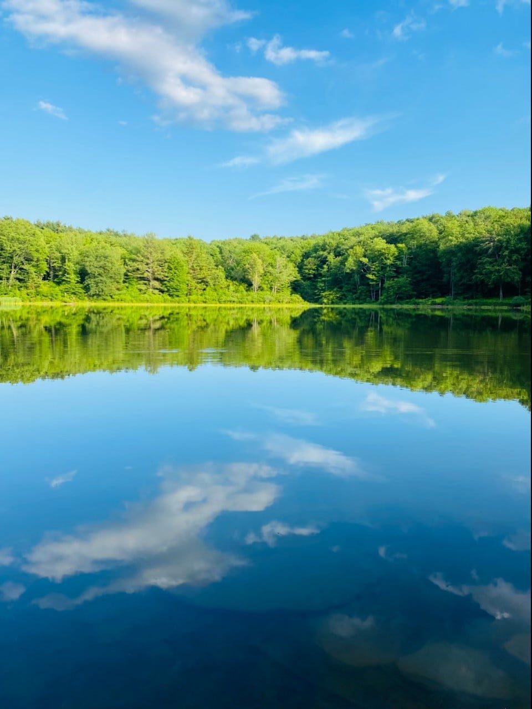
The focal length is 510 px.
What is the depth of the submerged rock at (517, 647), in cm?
368.4
